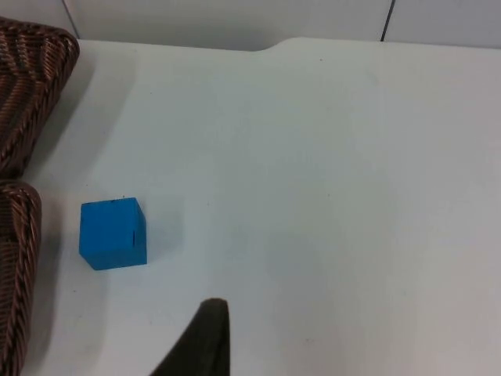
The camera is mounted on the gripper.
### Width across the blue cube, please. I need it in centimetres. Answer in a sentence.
Edge to edge, the blue cube spans 6.3 centimetres.

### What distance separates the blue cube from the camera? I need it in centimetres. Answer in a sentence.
The blue cube lies at roughly 43.6 centimetres from the camera.

